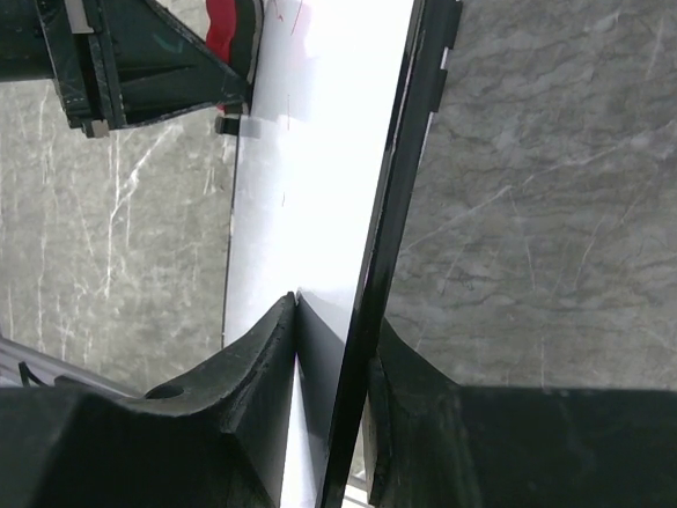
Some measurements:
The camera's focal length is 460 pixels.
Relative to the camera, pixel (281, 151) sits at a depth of 19.5 cm.
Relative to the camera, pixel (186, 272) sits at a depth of 46.0 cm.
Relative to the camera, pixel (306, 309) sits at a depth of 14.0 cm.
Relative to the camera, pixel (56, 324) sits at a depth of 62.8 cm.
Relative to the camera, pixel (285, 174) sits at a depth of 18.7 cm.
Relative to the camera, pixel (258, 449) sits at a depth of 8.8 cm.
